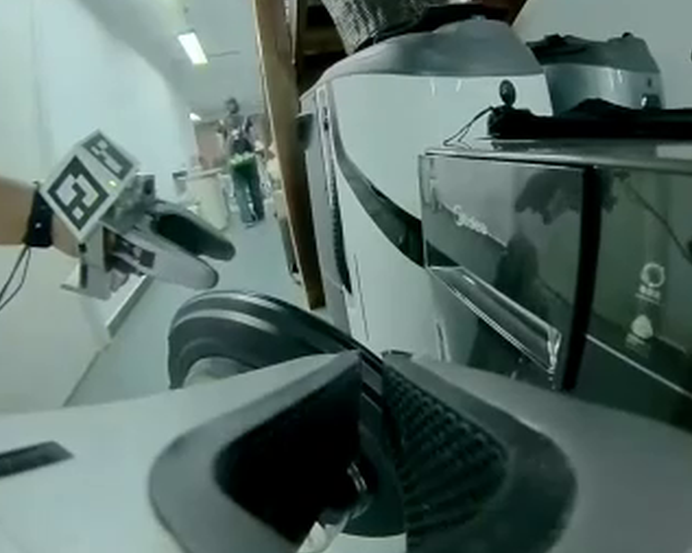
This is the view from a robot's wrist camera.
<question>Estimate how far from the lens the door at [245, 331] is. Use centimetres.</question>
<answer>Measured from the camera, the door at [245, 331] is 39.4 cm away.</answer>
